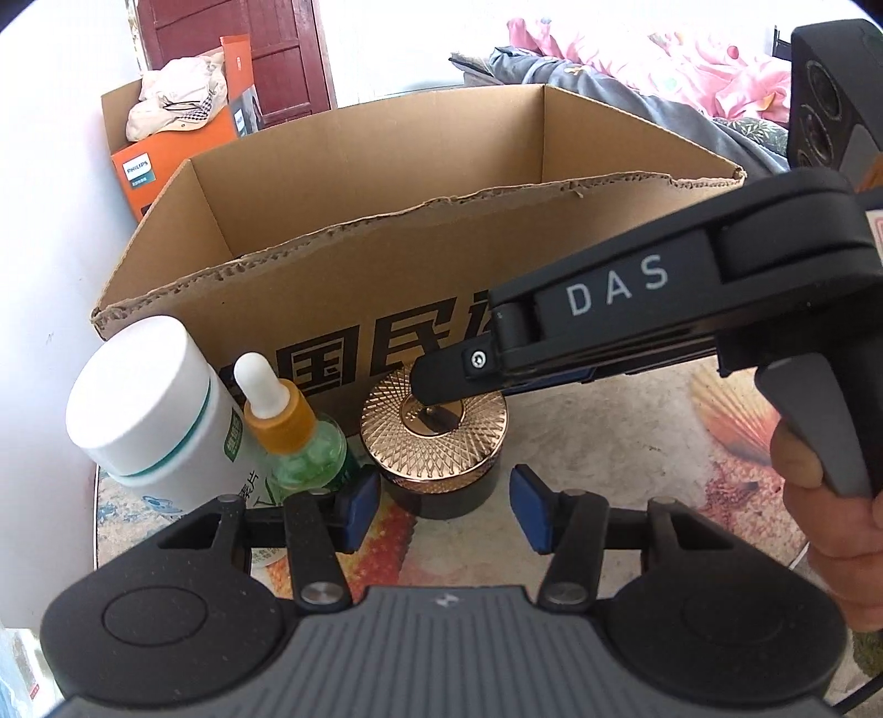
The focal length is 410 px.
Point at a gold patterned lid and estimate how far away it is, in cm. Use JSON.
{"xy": [418, 442], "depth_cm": 14.8}
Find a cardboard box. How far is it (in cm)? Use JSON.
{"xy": [347, 243], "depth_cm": 12.5}
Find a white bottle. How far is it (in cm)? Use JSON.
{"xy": [152, 412], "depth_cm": 8.7}
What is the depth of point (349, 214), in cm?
32.6
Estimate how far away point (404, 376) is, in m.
0.169
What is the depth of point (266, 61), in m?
1.310
